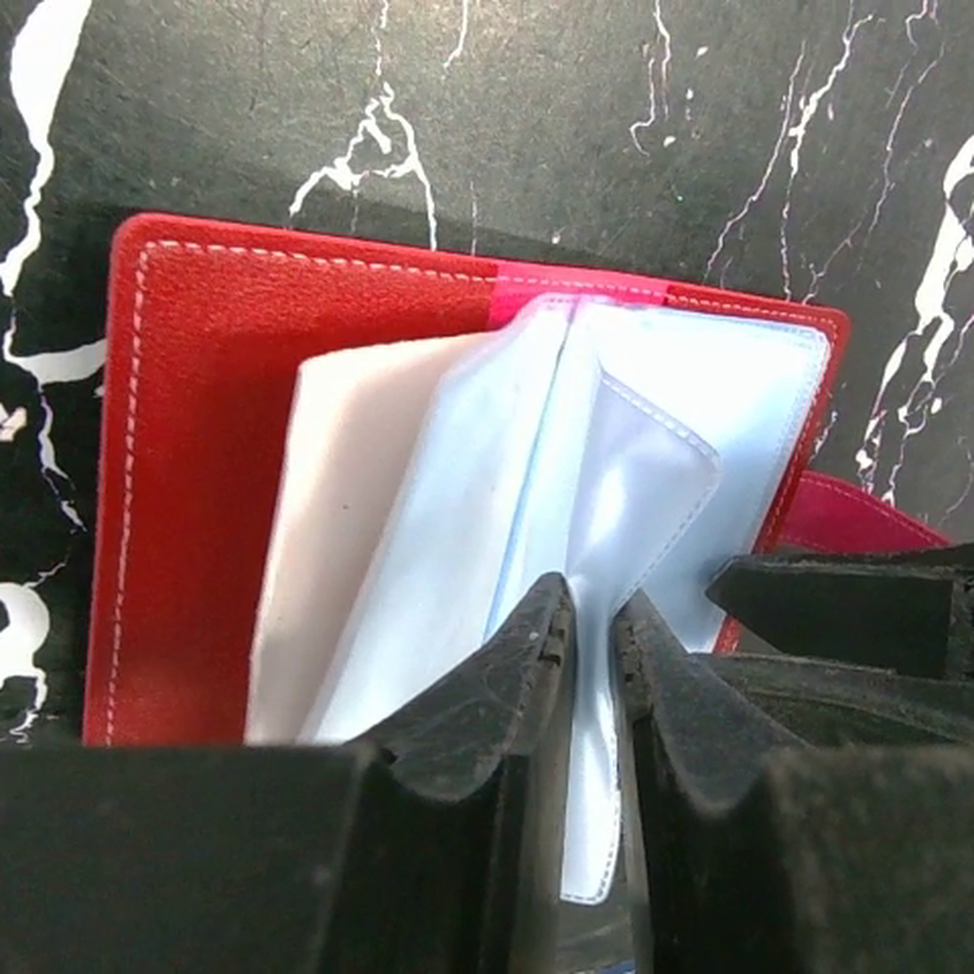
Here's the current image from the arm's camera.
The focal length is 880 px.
the red card holder seen at column 240, row 299 distance along gripper axis (cm): 2.8
sideways move to the red card holder seen at column 240, row 299 (cm; count right as positive): -5.4
